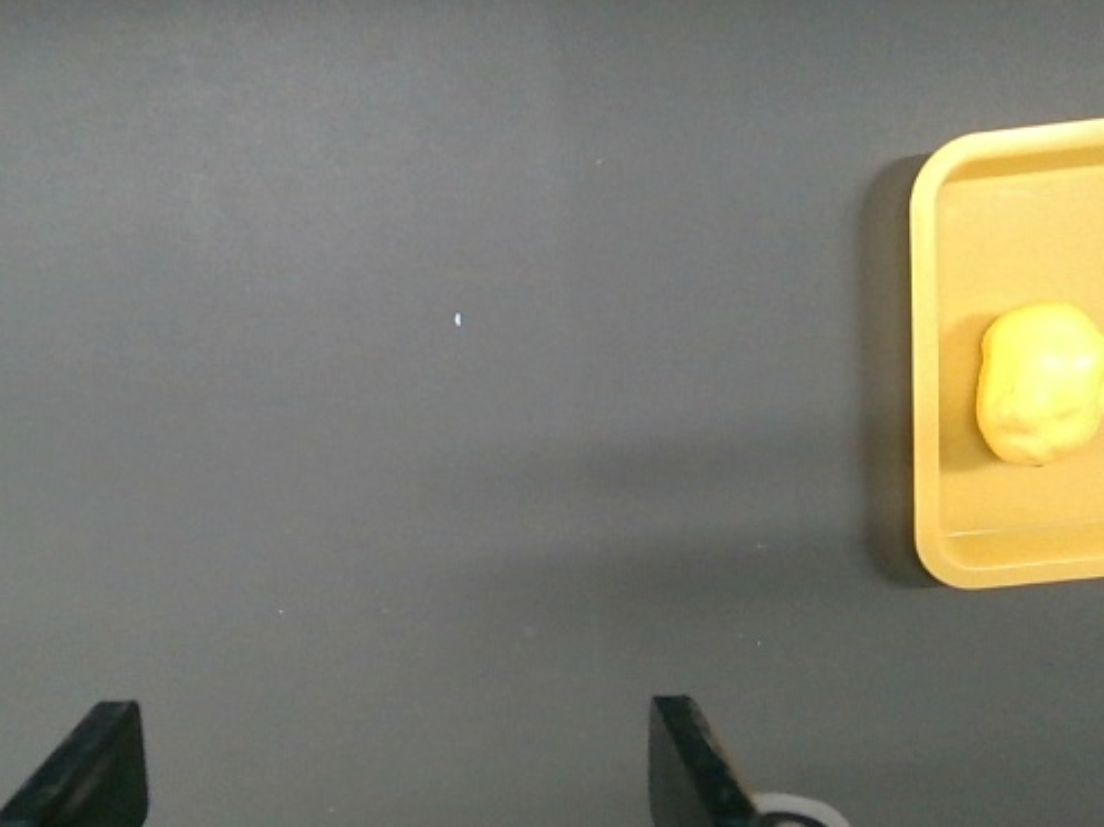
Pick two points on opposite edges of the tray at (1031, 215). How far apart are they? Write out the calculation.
True size: about 26.3 cm
Edge pixels: (1036, 128), (1036, 580)
Apparent size = 580 - 128 = 452 px
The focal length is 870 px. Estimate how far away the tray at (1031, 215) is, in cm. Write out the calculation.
Depth = focal length * true size / apparent size = 870 * 26.3 / 452 = 50.6 cm
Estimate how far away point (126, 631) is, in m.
0.565
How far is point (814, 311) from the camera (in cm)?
51.7
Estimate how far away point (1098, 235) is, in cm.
50.5
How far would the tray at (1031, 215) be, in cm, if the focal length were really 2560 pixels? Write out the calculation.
Depth = focal length * true size / apparent size = 2560 * 26.3 / 452 = 149.0 cm
